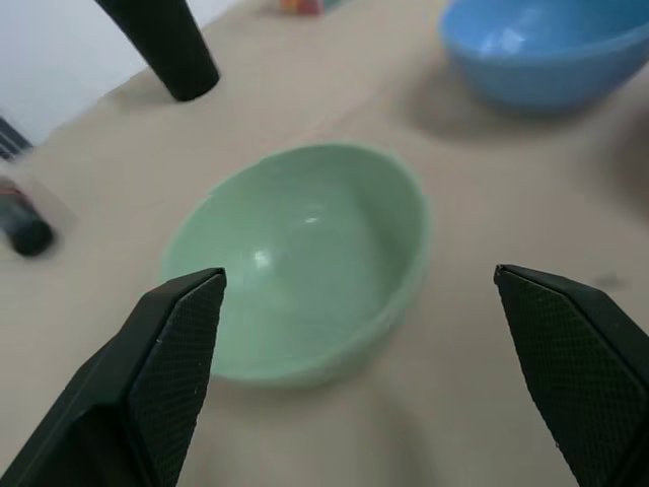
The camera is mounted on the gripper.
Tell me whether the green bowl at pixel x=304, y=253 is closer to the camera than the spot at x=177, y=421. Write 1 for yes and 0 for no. 0
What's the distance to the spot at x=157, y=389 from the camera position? about 6 cm
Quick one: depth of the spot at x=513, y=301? about 9 cm
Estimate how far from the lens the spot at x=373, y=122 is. about 33 cm
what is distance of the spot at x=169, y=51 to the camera about 44 cm
